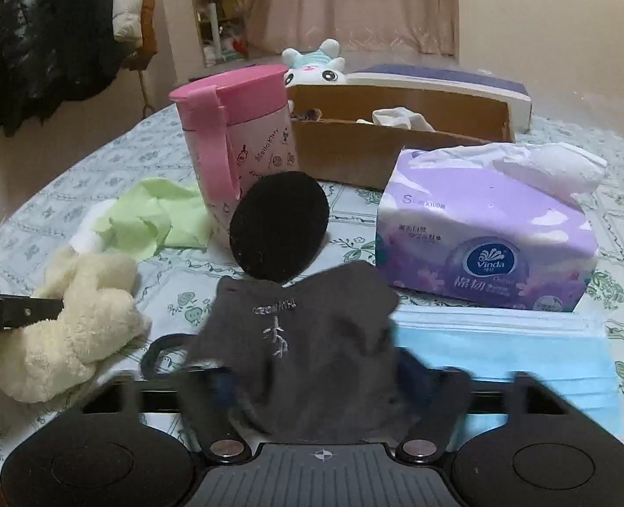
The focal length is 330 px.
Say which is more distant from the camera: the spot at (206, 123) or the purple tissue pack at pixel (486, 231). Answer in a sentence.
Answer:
Between the purple tissue pack at pixel (486, 231) and the spot at (206, 123), the one that lies farther from the camera is the spot at (206, 123).
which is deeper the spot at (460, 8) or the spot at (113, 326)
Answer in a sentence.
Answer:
From the camera's viewpoint, the farther of the spot at (460, 8) and the spot at (113, 326) is the spot at (460, 8).
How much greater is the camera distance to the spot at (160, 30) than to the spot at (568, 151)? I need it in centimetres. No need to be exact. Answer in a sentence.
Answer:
Along the optical axis, the spot at (160, 30) is offset behind the spot at (568, 151) by 120cm.
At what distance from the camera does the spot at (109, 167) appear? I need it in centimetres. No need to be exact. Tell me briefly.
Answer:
The depth at the spot at (109, 167) is 50cm.
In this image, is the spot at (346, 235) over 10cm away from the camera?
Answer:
yep
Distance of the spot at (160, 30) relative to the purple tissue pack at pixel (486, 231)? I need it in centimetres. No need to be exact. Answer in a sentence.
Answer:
Going straight from the purple tissue pack at pixel (486, 231) to the spot at (160, 30) covers 195cm.
